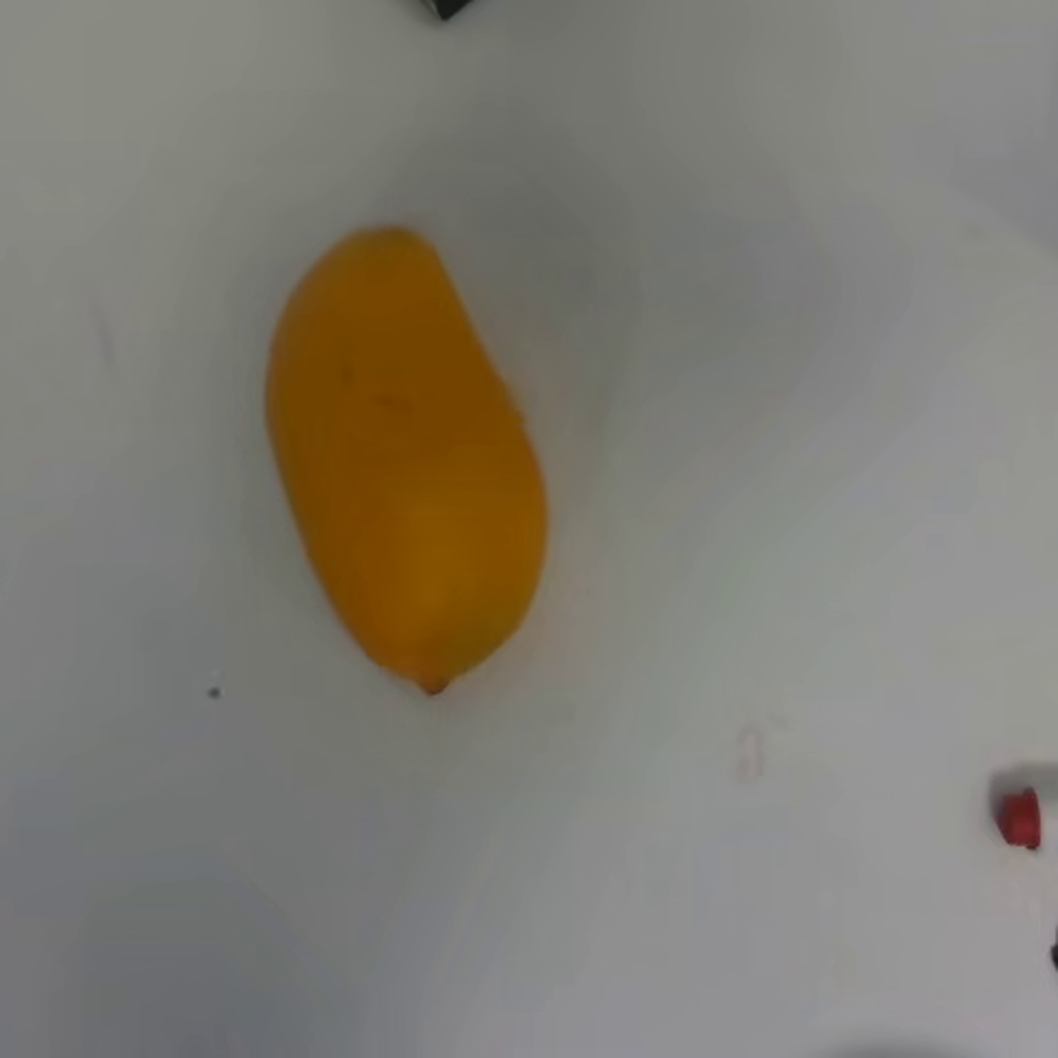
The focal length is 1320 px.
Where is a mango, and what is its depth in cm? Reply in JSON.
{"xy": [402, 446], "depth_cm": 32.0}
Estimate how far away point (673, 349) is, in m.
0.367
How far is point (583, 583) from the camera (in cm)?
36.0
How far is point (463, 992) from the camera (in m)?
0.347
